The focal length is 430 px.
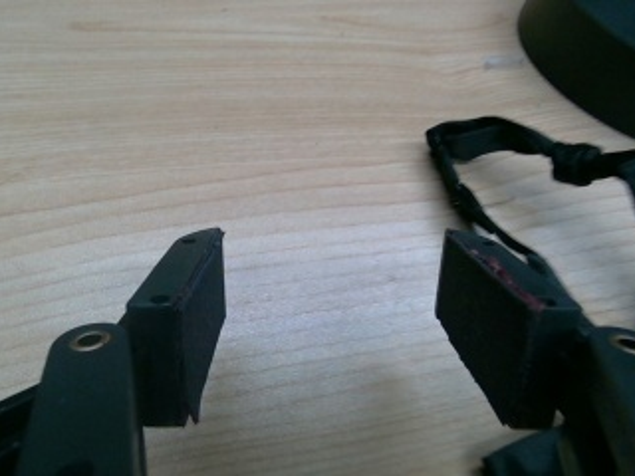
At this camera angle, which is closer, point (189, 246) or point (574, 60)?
point (189, 246)

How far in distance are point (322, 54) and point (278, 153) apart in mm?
66

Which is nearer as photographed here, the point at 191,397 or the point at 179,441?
the point at 191,397

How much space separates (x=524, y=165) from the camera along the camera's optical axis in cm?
17.2

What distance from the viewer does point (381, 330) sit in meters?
0.127

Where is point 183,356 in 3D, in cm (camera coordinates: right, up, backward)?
(-2.2, -1.9, -6.8)

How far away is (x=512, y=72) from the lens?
205 millimetres

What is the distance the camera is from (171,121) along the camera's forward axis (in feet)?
0.534

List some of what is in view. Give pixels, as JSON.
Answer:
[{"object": "tie", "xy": [566, 167]}]

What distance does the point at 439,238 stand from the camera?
14.8cm

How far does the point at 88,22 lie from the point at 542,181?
0.679ft

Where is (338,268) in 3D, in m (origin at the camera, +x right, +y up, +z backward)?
(0.006, -0.010, -0.137)

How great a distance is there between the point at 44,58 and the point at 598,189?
0.229 meters

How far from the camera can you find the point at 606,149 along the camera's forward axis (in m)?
0.183

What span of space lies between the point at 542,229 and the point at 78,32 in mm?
208

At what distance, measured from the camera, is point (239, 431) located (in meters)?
0.107

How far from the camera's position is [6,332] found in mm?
112

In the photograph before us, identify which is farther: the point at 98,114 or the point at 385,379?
the point at 98,114
